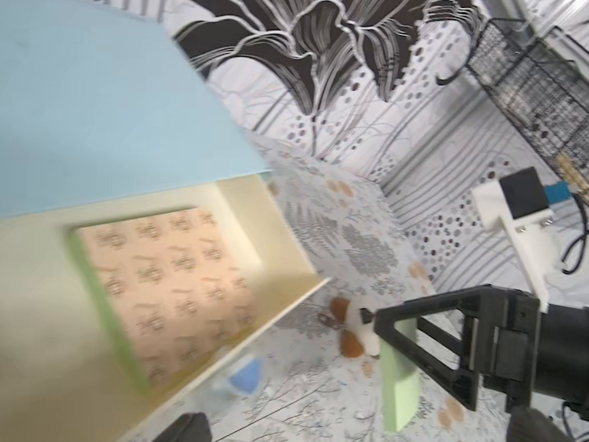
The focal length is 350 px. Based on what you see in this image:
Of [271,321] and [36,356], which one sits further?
[271,321]

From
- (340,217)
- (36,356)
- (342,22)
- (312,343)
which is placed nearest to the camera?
(36,356)

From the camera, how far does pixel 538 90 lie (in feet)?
1.844

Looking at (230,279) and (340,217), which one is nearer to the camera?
(230,279)

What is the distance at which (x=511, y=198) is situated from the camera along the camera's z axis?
8.92 inches

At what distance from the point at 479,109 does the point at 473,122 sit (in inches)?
1.15

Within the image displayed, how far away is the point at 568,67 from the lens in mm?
534

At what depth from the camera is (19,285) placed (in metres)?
0.167

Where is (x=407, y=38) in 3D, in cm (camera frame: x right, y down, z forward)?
(19.9, -29.7, 59.2)

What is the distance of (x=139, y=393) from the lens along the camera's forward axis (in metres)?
0.171

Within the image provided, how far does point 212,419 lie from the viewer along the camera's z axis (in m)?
0.294

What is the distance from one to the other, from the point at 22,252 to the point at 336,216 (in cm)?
47.9

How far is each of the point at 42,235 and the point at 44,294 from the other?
0.086ft

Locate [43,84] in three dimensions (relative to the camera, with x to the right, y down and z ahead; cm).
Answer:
(-10.3, -5.4, 17.1)

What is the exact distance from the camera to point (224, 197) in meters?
0.259

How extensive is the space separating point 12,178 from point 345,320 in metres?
0.367

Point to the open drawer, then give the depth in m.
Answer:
[9,354], 0.154 m

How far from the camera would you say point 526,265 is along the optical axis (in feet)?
0.706
